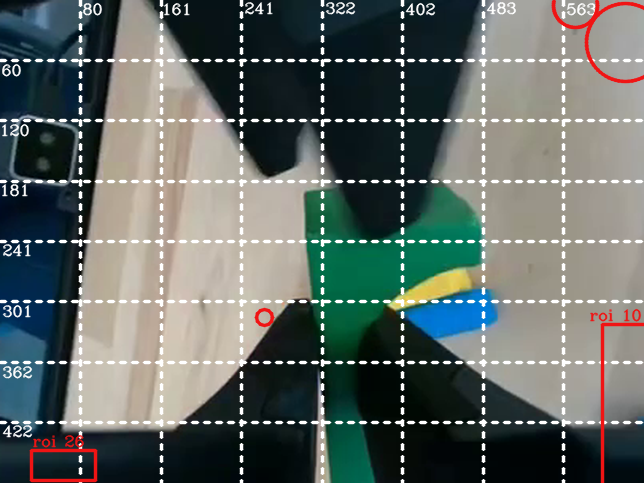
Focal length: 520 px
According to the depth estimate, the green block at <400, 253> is 3.4 in from the camera.
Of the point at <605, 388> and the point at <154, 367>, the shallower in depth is the point at <605, 388>.
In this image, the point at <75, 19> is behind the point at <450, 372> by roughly 11.6 in.
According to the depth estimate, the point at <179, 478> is 1.3 in from the camera.
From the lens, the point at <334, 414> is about 3.7 in away.
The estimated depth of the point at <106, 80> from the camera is 14.1 in.
